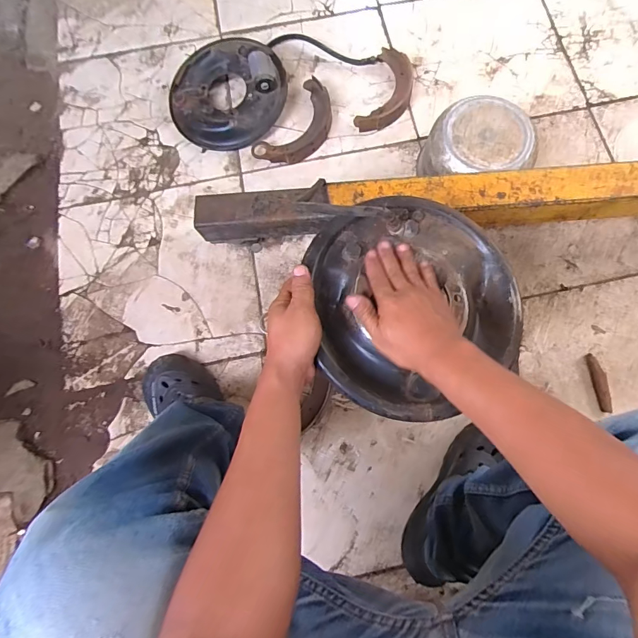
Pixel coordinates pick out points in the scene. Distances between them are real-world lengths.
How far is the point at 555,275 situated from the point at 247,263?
2.053 feet

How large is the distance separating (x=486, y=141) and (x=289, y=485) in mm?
688

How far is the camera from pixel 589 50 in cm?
86.9

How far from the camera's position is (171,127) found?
3.044 ft

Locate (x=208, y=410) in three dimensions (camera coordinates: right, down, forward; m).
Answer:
(-0.167, 0.141, 0.653)

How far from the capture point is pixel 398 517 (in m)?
0.690

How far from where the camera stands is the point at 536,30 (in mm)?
898

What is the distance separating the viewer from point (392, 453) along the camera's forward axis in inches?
28.30

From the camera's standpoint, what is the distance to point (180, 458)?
49.6 centimetres

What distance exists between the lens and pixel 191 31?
0.976 metres

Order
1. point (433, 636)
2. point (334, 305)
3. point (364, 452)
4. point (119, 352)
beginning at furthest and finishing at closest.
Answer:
point (119, 352) > point (364, 452) > point (334, 305) > point (433, 636)

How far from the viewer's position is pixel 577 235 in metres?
0.781

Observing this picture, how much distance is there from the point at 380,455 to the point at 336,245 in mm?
420

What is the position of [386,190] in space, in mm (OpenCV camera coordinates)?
(120, -220, 667)

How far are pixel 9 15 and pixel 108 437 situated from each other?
1.023 meters

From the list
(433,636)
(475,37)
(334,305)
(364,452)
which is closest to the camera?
(433,636)

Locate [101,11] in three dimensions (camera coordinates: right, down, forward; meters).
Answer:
(-0.523, -0.754, 1.000)

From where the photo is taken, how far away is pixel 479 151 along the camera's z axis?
2.325ft

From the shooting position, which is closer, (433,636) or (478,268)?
(433,636)

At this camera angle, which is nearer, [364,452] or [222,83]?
[364,452]

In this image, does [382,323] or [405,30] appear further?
[405,30]

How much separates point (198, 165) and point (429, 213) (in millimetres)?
610

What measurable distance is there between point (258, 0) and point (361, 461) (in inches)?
43.48
